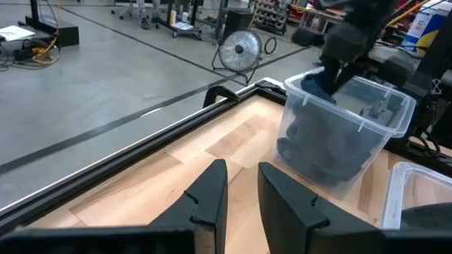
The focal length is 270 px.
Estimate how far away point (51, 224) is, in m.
0.311
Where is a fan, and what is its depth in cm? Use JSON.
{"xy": [237, 53], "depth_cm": 320.4}
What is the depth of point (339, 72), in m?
0.426
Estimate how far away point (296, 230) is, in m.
0.067
